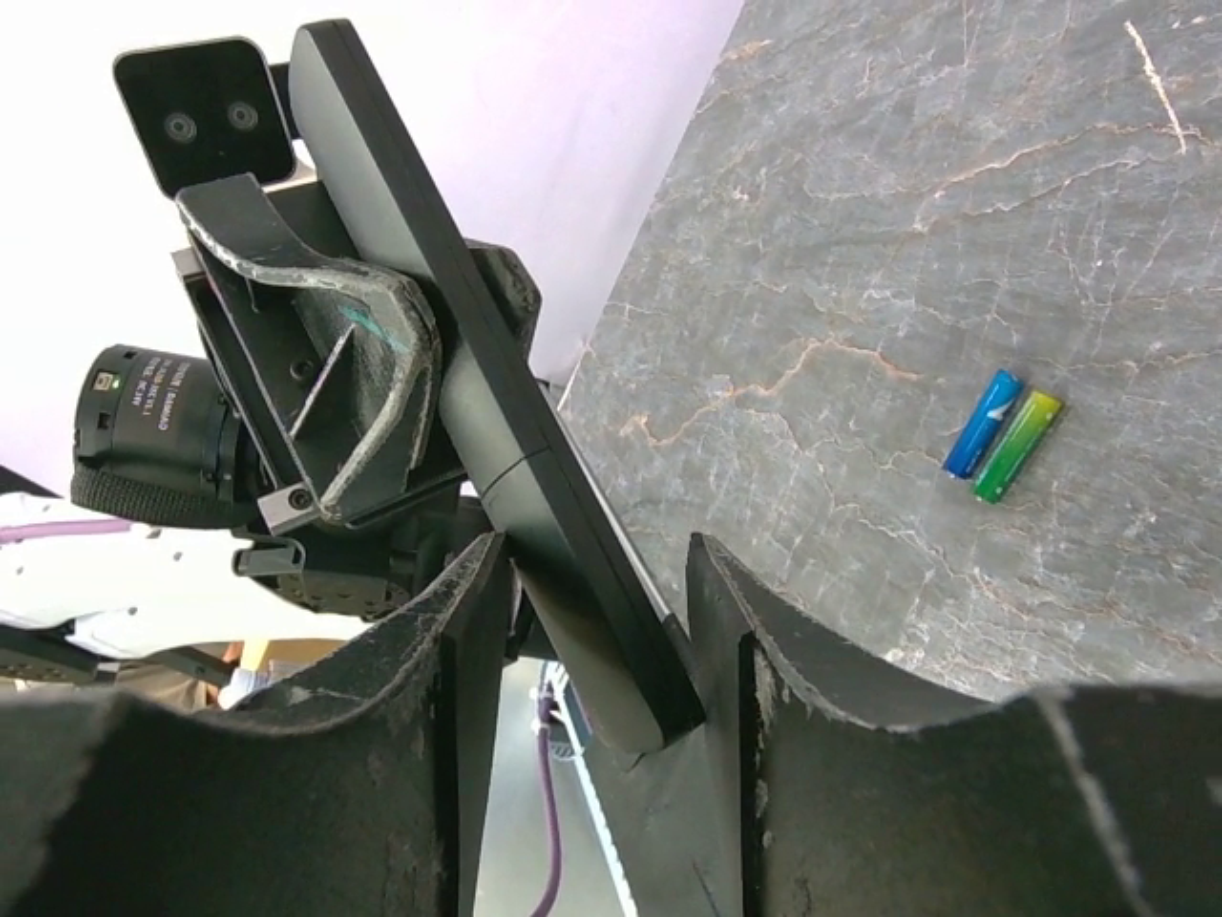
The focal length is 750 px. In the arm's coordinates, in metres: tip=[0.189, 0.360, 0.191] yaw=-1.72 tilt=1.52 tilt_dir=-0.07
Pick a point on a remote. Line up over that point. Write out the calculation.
Remote: pixel (459, 363)
Going straight down, the gripper lands at: (596, 551)
Error right in the image: about 0.013 m, after correcting for the viewing angle (in raw pixels, the point is left of the landing spot)
Error up in the image: about 0.023 m
Image right, in the arm's axes = (cos(yaw), sin(yaw)) = (cos(-1.72), sin(-1.72)) = (-0.149, -0.989)
Image up, in the arm's axes = (-sin(yaw), cos(yaw)) = (0.989, -0.149)
Move = error right * image right + error up * image up = 0.013 * (-0.149, -0.989) + 0.023 * (0.989, -0.149) = (0.021, -0.016) m
New position = tip + move = (0.189, 0.360) + (0.021, -0.016) = (0.210, 0.344) m
Length of the move = sqrt(0.021^2 + (-0.016)^2) = 0.026 m
Lined up to begin with (within 0.02 m)? 0.026 >= 0.02, so no
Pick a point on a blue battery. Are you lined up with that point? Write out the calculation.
Blue battery: pixel (986, 425)
Going straight down, the gripper lands at: (596, 551)
Error right in the image: about 0.002 m
Error up in the image: about 0.096 m
Image right, in the arm's axes = (cos(yaw), sin(yaw)) = (cos(-1.72), sin(-1.72)) = (-0.149, -0.989)
Image up, in the arm's axes = (-sin(yaw), cos(yaw)) = (0.989, -0.149)
Move = error right * image right + error up * image up = 0.002 * (-0.149, -0.989) + 0.096 * (0.989, -0.149) = (0.095, -0.016) m
New position = tip + move = (0.189, 0.360) + (0.095, -0.016) = (0.284, 0.344) m
Length of the move = sqrt(0.095^2 + (-0.016)^2) = 0.096 m
Lined up (within 0.02 m)? 0.096 >= 0.02, so no
